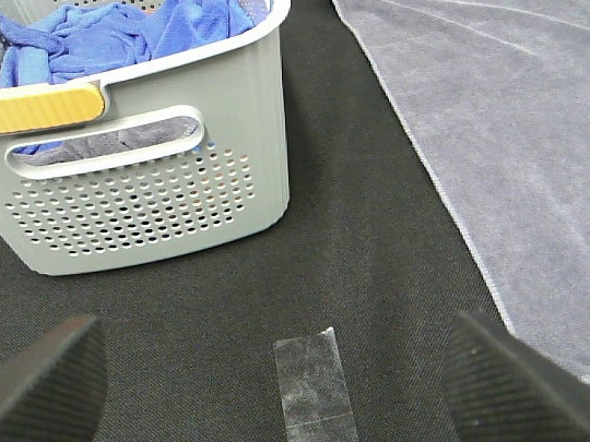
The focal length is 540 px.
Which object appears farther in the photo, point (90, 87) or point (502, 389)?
point (90, 87)

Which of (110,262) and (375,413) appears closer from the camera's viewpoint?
(375,413)

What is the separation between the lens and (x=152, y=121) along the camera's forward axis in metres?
0.325

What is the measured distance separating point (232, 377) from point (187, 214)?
125 millimetres

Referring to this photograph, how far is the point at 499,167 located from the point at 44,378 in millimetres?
468

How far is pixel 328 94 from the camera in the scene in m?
0.577

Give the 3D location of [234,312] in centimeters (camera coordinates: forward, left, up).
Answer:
(41.6, 4.7, -7.1)

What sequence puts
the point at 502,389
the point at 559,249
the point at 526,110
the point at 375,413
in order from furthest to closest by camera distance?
1. the point at 526,110
2. the point at 559,249
3. the point at 375,413
4. the point at 502,389

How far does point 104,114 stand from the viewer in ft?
1.007

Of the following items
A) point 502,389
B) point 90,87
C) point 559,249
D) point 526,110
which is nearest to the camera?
point 502,389

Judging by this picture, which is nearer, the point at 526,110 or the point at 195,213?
the point at 195,213

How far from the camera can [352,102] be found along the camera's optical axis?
56.6 centimetres

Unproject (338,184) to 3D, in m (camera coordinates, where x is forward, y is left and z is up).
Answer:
(0.493, -0.039, 0.033)

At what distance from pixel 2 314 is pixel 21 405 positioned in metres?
0.399

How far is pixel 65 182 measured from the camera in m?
0.359

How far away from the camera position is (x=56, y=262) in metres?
0.428

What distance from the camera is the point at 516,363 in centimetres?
9.5

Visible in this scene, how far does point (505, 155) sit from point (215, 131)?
11.22 inches

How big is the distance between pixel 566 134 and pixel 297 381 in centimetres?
34.2

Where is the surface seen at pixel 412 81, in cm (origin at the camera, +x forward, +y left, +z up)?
(58.2, -12.5, 15.0)

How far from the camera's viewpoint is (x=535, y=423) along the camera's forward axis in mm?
88

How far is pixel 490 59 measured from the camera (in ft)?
1.953

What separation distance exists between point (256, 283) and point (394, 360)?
0.122m
